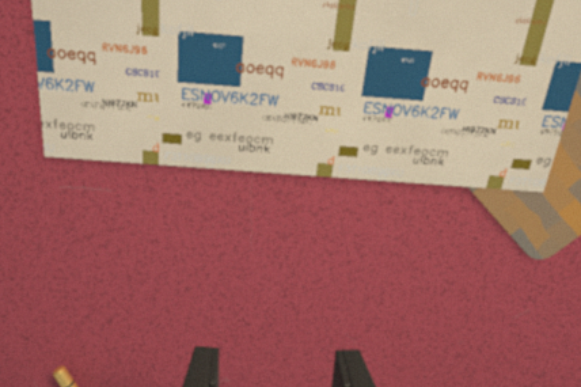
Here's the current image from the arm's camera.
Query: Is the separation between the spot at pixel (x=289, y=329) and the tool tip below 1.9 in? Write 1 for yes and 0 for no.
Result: 0
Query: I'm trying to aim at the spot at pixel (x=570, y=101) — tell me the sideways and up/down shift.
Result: right by 4.7 in; up by 2.8 in
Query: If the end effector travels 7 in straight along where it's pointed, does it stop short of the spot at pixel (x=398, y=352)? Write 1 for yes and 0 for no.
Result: 0
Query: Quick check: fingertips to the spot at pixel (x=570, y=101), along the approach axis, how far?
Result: 2.8 in
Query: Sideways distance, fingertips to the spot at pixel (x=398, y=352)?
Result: right by 2.5 in
